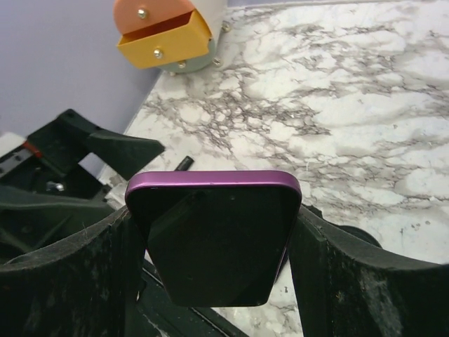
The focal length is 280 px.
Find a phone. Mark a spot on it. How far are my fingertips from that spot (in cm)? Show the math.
Where the fingertips would meet: at (215, 206), depth ≈ 14.9 cm
Phone: at (217, 228), depth ≈ 12.3 cm
Forward = object depth - fingertip depth = 12.3 - 14.9 = -2.6 cm
Right of the fingertips ≈ 0.2 cm
Down from the fingertips ≈ 0.6 cm
Straight-line distance = √(forward² + right² + down²) = √((-2.6)² + 0.2² + 0.6²) = 2.7 cm
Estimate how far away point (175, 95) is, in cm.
76.4
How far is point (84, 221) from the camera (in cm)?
21.1
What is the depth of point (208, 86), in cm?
71.6
